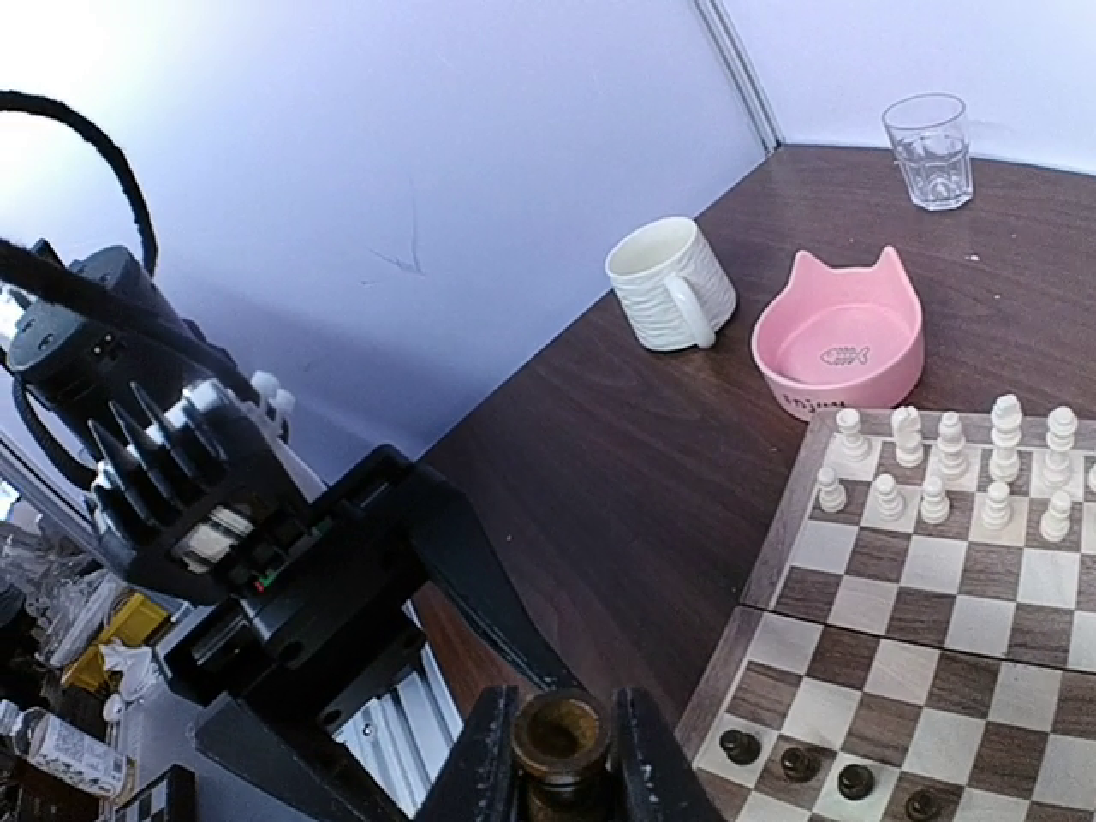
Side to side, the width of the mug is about 0.092 meters.
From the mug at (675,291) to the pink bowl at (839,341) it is 0.134 meters.
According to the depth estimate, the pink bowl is 0.398 meters from the camera.
